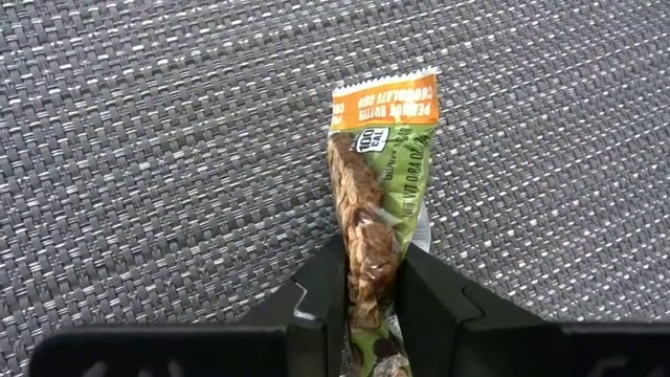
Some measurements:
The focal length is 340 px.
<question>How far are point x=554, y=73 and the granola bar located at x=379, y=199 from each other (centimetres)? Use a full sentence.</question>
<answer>The actual distance between point x=554, y=73 and the granola bar located at x=379, y=199 is close to 10.3 cm.</answer>
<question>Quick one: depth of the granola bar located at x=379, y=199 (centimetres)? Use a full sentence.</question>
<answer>The distance from the camera to the granola bar located at x=379, y=199 is 8.5 cm.</answer>
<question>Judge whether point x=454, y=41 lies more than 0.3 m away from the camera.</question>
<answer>No</answer>
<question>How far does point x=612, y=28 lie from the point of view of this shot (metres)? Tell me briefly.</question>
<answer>Measured from the camera, point x=612, y=28 is 0.140 m away.</answer>
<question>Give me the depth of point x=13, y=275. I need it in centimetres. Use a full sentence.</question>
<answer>From the viewpoint of this photo, point x=13, y=275 is 9.6 cm away.</answer>
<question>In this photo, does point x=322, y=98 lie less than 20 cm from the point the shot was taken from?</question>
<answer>Yes</answer>
